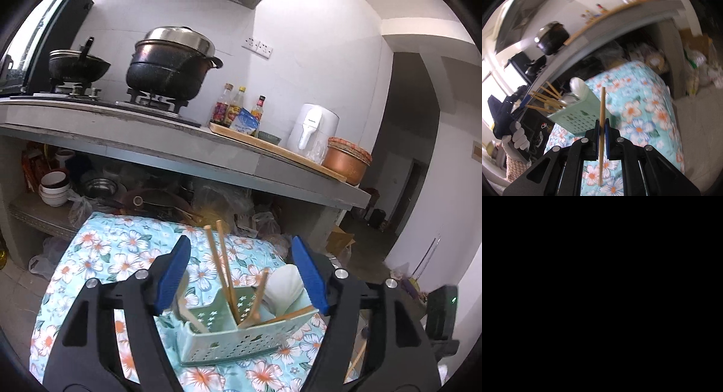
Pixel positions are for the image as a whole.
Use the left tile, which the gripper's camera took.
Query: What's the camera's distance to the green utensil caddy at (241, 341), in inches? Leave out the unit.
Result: 6.8
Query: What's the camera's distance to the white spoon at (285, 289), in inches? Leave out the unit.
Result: 9.2
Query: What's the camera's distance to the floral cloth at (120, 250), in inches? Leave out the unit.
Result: 12.4
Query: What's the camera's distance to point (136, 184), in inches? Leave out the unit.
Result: 27.8
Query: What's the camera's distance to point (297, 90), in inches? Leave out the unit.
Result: 38.5
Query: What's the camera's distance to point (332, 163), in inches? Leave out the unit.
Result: 27.0
